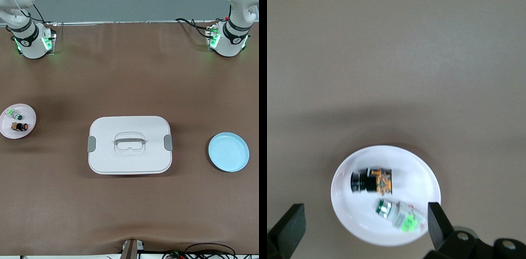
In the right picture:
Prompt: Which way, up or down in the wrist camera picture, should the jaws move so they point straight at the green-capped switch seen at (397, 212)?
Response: Down.

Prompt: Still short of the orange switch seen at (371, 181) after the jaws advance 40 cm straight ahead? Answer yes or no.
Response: No.

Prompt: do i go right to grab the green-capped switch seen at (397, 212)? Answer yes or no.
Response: Yes.

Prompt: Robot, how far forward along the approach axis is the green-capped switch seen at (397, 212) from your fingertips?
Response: 17.5 cm.

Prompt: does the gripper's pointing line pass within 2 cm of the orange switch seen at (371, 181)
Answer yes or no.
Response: No.

